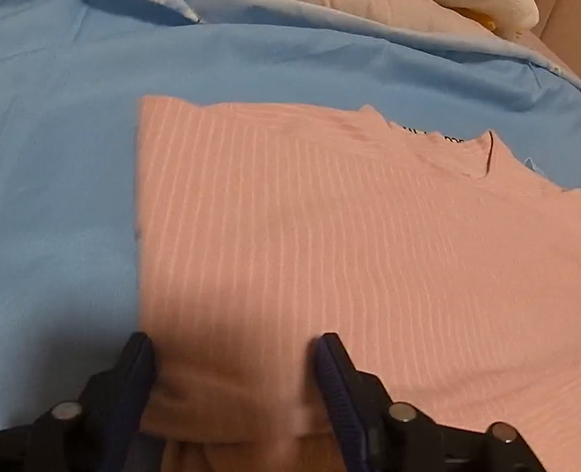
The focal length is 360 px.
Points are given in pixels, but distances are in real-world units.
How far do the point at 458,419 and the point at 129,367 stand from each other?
11.9 centimetres

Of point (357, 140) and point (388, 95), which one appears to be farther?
point (388, 95)

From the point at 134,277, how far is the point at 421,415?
10.1 centimetres

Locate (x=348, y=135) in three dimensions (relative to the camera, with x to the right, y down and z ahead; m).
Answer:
(0.033, -0.057, 0.198)

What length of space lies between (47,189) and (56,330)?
65 millimetres

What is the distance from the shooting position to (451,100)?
28.0 cm

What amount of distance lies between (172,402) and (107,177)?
9.6 cm

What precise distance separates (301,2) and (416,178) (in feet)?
0.540

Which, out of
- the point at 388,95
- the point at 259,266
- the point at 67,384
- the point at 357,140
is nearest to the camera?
the point at 67,384

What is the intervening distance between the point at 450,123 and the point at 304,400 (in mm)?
242

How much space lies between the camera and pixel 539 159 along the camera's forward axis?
0.297 m

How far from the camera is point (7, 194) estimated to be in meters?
0.118

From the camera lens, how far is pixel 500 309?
158 millimetres

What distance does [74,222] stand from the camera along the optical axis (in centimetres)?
12.2

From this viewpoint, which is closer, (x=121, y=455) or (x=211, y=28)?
(x=121, y=455)

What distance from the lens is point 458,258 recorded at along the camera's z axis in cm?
16.7

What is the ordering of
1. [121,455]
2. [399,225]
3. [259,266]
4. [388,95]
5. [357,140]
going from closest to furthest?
[121,455], [259,266], [399,225], [357,140], [388,95]

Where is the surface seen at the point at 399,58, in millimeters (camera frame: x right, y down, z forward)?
(90, -140, 253)

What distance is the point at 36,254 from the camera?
10.9cm

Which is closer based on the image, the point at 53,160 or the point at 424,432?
the point at 424,432

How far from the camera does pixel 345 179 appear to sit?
0.168 metres

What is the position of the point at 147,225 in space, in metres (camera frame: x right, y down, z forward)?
(-0.051, -0.004, 0.122)

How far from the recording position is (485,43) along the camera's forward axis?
0.288 meters
